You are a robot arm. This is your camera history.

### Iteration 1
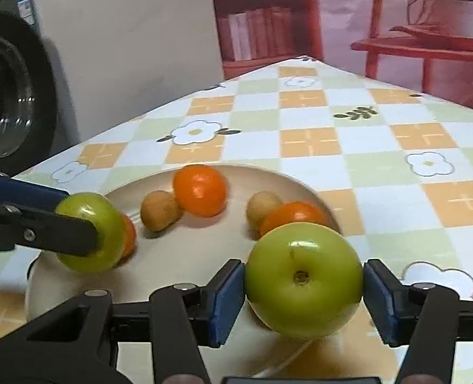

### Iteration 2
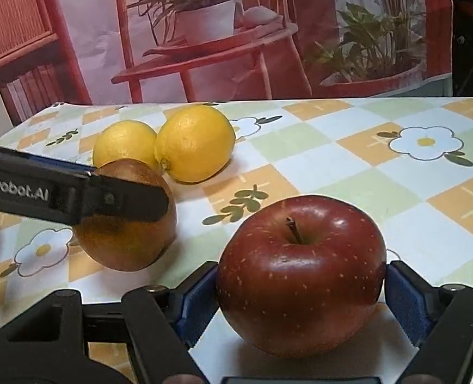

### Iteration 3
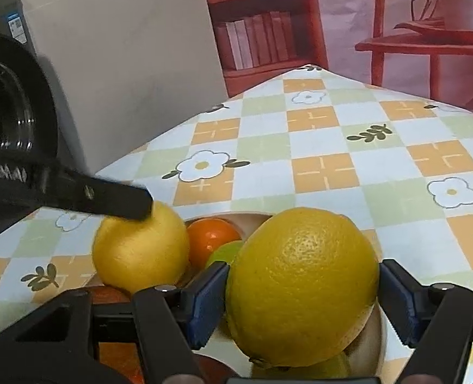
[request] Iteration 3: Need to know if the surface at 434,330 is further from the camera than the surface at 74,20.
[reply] no
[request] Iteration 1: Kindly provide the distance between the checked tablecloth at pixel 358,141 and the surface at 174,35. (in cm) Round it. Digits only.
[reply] 89
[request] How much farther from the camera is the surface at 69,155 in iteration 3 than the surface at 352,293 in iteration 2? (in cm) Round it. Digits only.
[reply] 119
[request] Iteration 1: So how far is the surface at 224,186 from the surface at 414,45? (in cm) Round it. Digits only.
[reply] 67
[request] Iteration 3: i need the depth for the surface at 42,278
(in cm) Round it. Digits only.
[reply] 31
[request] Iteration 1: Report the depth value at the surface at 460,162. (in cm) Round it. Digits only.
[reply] 31
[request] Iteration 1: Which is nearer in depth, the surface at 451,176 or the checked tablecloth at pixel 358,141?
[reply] surface at 451,176
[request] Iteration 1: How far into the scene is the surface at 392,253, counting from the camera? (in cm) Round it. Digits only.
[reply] 24
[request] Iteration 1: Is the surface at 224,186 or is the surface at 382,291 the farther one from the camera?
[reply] surface at 224,186
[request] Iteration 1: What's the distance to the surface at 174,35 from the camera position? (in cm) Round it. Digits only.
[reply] 110
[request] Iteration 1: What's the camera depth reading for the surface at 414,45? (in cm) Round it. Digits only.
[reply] 75
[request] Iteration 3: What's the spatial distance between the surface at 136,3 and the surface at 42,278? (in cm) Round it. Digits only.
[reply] 93
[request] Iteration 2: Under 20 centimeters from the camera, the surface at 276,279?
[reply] yes
